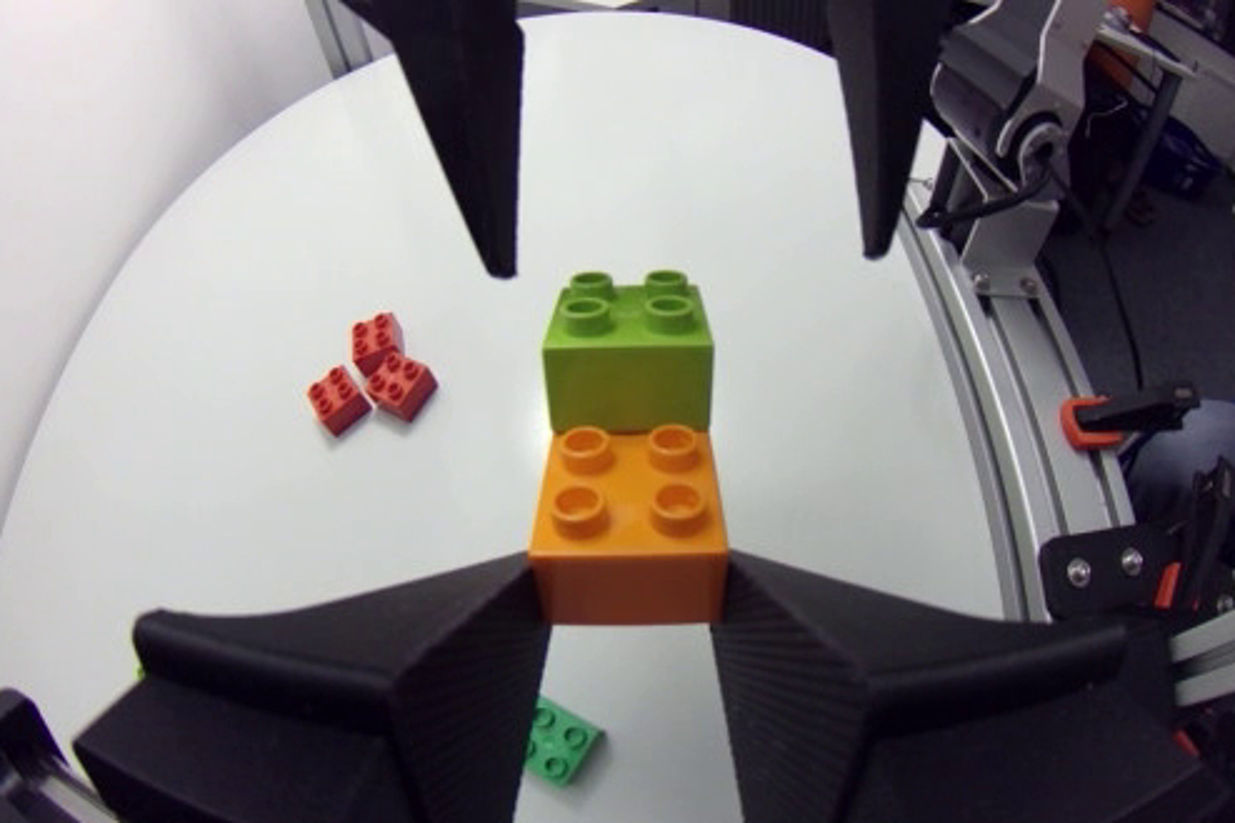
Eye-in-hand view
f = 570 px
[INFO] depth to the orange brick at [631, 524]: 9 cm
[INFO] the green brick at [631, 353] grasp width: 3 cm
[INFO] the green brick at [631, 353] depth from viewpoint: 10 cm
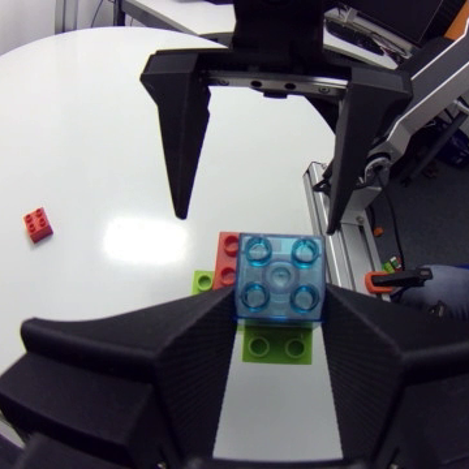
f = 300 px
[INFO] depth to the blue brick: 10 cm
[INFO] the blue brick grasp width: 3 cm
